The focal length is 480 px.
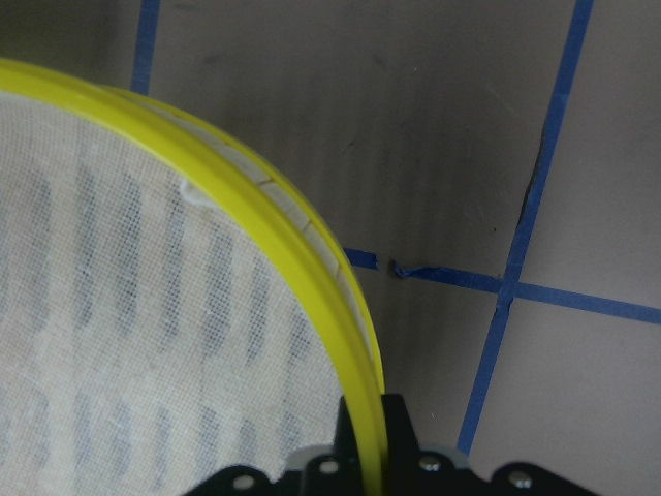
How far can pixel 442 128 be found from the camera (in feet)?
0.916

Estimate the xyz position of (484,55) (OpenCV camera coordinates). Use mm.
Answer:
(85, -108, 273)

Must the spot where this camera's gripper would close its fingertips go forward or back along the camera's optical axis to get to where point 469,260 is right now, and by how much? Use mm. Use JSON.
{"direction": "forward", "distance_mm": 134}

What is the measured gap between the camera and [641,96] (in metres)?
0.279

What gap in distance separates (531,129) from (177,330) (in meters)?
0.232

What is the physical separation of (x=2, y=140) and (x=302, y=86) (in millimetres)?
173

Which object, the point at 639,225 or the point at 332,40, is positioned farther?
the point at 639,225

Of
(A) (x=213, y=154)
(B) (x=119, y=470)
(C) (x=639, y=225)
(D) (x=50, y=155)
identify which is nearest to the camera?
(A) (x=213, y=154)

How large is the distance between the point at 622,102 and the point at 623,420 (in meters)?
0.205

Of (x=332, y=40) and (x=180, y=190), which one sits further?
(x=332, y=40)

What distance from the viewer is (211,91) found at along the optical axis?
0.893ft

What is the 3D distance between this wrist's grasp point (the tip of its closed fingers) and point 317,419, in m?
0.022

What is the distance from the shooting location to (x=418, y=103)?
277mm

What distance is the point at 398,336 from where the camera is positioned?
301 millimetres

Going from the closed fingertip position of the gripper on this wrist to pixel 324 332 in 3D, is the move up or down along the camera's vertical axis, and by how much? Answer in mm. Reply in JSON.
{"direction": "up", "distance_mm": 39}

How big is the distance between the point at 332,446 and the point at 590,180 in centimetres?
24.0

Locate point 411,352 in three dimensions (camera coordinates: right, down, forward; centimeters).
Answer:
(4.8, 6.9, 30.4)

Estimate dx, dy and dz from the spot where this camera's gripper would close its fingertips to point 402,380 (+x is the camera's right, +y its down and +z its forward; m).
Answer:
(0.031, 0.027, 0.147)

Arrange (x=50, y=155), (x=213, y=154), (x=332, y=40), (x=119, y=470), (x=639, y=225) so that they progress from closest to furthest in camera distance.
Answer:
(x=213, y=154) → (x=50, y=155) → (x=119, y=470) → (x=332, y=40) → (x=639, y=225)

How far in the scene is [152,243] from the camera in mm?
137

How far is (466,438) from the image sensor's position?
12.43 inches

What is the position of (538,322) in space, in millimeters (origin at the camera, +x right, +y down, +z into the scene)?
(128, 49, 302)

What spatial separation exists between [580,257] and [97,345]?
27.1cm

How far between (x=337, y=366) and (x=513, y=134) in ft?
0.716

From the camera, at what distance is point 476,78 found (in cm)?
27.5

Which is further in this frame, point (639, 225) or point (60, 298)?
point (639, 225)

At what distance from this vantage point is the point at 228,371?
0.146 meters
